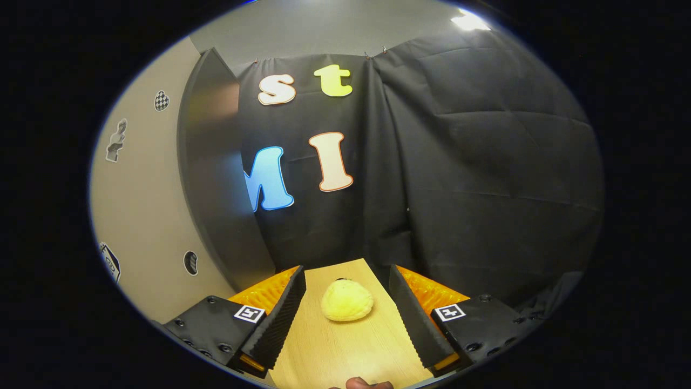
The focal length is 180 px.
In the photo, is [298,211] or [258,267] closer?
[258,267]

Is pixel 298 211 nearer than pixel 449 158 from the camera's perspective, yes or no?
No

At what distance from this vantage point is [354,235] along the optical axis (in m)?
0.88

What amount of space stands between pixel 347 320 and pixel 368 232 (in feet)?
1.75

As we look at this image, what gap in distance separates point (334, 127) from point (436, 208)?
64.5 centimetres

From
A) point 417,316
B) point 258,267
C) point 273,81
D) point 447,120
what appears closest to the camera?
point 417,316

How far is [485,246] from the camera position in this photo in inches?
19.40

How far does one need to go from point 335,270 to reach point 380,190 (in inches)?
19.28

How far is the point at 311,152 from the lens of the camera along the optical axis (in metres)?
0.77

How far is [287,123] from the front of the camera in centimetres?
71.8

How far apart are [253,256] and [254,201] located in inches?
13.46

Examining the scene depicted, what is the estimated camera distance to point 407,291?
0.311 feet

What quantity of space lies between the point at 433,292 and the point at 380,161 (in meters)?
0.80

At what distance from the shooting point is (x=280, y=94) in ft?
2.23

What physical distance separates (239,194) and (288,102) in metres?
0.59

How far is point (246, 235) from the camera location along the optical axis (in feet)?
1.42

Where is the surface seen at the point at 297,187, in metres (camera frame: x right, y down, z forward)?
(-0.225, -0.057, 0.770)

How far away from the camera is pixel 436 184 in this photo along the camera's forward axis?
0.65 m

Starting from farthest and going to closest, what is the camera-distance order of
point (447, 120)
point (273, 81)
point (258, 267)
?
point (273, 81)
point (447, 120)
point (258, 267)

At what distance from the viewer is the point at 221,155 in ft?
1.12

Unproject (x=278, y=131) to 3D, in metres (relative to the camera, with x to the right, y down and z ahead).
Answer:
(-0.317, -0.357, 0.708)

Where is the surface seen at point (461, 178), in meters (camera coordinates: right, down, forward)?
(0.444, -0.090, 0.556)
